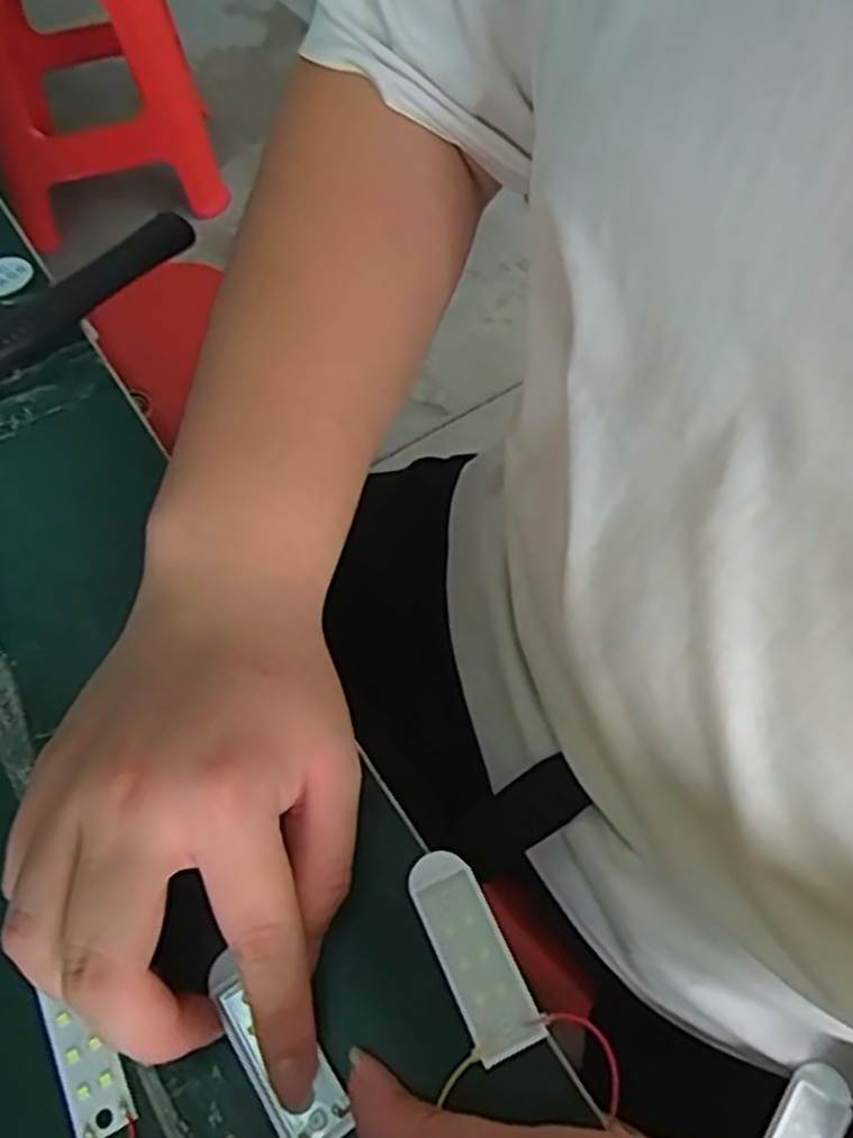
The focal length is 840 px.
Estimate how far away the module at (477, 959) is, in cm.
24.8
